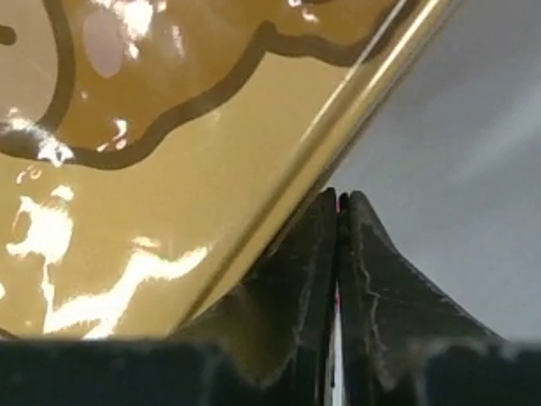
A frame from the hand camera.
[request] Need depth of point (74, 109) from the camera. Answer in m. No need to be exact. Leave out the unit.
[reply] 0.11
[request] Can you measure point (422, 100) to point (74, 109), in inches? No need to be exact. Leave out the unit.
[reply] 3
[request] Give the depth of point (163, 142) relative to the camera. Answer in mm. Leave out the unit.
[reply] 104
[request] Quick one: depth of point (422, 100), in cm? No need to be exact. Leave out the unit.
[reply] 16
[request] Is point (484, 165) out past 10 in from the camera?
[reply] No.
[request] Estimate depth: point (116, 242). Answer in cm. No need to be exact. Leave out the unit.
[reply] 11
